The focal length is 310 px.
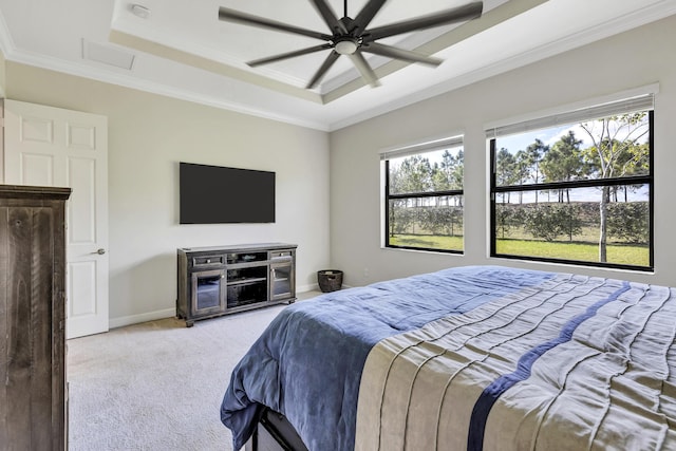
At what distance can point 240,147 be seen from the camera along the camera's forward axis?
4402 mm

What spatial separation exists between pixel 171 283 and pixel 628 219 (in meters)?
4.76

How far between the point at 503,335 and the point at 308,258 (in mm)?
4240

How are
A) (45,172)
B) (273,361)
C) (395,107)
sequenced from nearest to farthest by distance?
(273,361)
(45,172)
(395,107)

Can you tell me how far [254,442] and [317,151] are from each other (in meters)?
4.42

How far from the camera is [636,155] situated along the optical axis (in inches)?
103

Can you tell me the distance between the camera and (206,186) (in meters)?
4.06

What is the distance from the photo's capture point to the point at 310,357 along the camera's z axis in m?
1.17

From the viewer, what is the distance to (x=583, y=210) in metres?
2.93

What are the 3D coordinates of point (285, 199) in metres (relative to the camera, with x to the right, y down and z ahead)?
(-0.82, -0.41, 4.91)

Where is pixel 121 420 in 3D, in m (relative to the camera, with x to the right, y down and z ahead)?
(-1.32, 1.20, 1.91)

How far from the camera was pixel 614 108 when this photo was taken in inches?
104

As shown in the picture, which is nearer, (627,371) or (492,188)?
(627,371)

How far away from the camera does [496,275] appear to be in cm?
211

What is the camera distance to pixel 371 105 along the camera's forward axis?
14.5 feet

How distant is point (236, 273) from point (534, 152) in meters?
3.62

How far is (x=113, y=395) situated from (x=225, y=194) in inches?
102

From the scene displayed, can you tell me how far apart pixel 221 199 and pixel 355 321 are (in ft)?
11.3

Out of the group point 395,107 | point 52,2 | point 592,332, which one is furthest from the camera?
point 395,107

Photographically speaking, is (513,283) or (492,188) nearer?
(513,283)

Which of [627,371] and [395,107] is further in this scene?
[395,107]

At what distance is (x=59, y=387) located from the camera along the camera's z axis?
4.06 feet

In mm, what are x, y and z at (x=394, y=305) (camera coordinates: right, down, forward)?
(261, 371, 1445)
